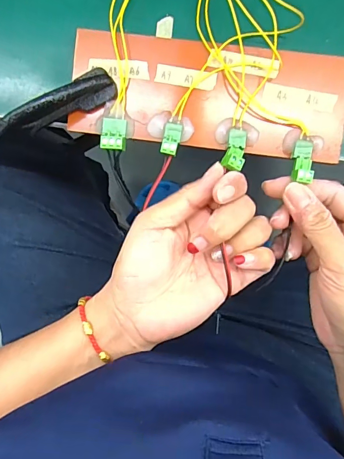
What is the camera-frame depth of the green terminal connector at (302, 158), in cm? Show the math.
Opposite edges: (304, 138), (302, 183)
Actual size across the line of sight ≈ 3.2 cm
Size in the image = √((304 - 302)² + (183 - 138)²) = 45 px
Focal length ≈ 380 px
Depth = focal length · actual size / size in the image = 380 · 3.2 / 45 = 27.0 cm
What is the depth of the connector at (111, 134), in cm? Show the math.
Opposite edges: (113, 117), (113, 150)
Actual size across the line of sight ≈ 2.3 cm
Size in the image = 150 - 117 = 33 px
Depth = focal length · actual size / size in the image = 380 · 2.3 / 33 = 26.5 cm
